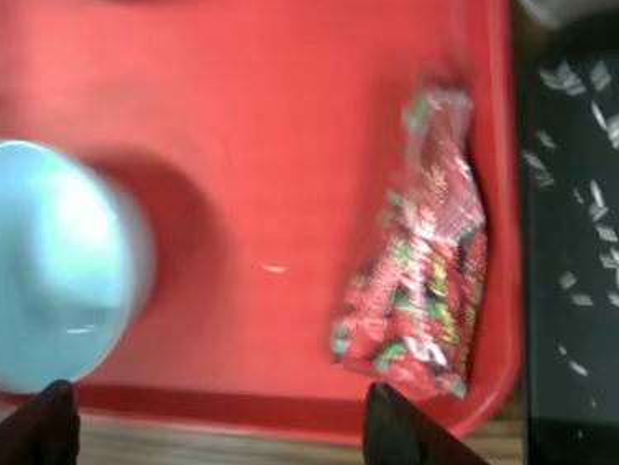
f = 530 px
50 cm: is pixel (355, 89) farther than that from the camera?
No.
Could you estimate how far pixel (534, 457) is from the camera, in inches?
9.6 in.
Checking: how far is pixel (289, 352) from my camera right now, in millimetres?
260 mm.
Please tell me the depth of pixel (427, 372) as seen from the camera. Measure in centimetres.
24.7 cm.
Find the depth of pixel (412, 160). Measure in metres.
0.239 m.
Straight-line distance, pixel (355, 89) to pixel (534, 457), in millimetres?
173 mm.
